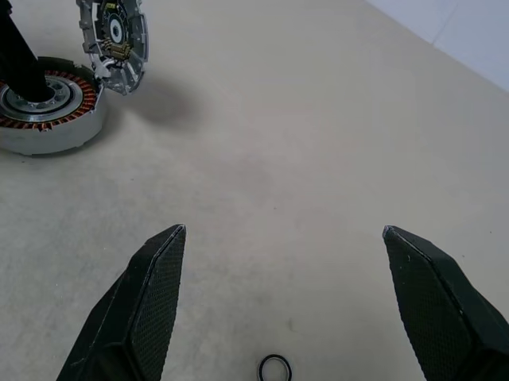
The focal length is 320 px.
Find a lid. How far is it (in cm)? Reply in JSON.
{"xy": [114, 25], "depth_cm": 21.4}
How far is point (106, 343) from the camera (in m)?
0.060
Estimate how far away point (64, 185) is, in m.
0.211
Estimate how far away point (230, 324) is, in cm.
17.8
